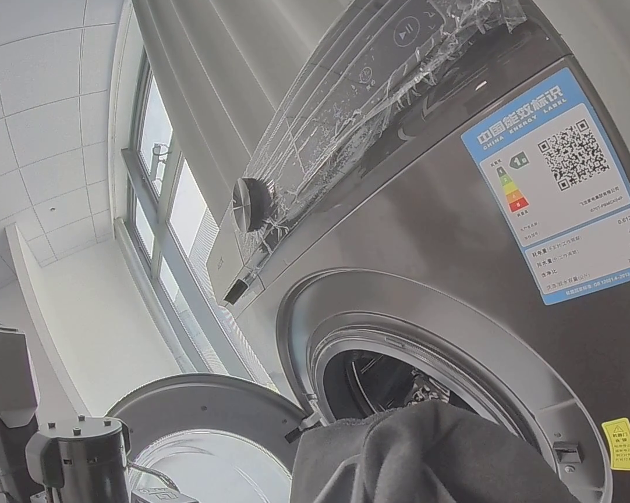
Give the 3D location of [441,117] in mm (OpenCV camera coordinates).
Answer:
(67, -77, 154)

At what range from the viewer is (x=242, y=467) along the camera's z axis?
39.1 centimetres

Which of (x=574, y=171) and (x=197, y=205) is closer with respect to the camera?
(x=574, y=171)

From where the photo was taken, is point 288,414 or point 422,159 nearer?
point 422,159

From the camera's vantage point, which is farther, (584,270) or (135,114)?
(135,114)

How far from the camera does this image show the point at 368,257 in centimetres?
23.7

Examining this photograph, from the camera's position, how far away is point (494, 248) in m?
0.154

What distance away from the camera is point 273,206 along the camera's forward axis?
302 mm

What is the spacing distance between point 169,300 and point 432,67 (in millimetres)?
3911

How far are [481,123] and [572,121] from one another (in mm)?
46

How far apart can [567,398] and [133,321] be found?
158.75 inches

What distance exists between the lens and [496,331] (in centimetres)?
17.1

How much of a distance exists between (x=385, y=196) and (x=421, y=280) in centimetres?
6.4

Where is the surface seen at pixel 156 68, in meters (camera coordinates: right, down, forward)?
(-0.800, -0.897, 1.348)

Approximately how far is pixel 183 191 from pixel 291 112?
2315 millimetres

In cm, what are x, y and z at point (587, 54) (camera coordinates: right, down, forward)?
(11.5, -9.8, 9.1)

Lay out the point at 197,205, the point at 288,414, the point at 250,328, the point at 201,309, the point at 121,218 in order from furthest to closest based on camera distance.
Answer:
the point at 121,218 → the point at 201,309 → the point at 197,205 → the point at 250,328 → the point at 288,414

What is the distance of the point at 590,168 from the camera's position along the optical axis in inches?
4.08

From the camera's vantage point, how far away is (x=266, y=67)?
0.873 m

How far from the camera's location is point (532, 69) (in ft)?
0.365

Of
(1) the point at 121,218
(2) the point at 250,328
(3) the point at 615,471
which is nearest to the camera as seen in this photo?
(3) the point at 615,471

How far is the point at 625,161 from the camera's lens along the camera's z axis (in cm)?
9.1

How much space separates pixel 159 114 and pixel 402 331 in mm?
2556
